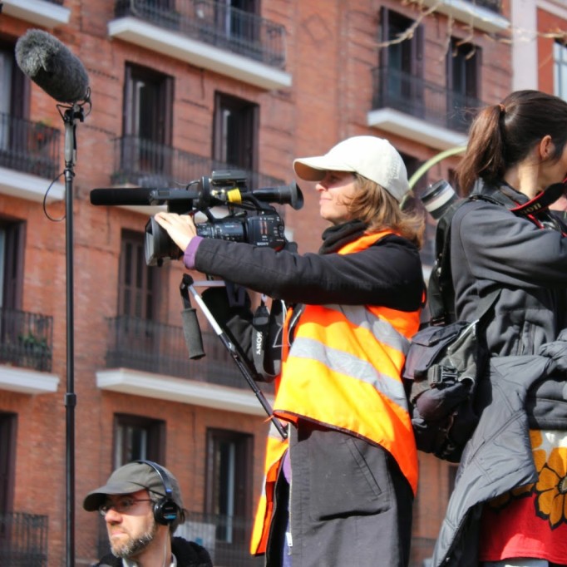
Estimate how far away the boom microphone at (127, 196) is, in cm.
891.3
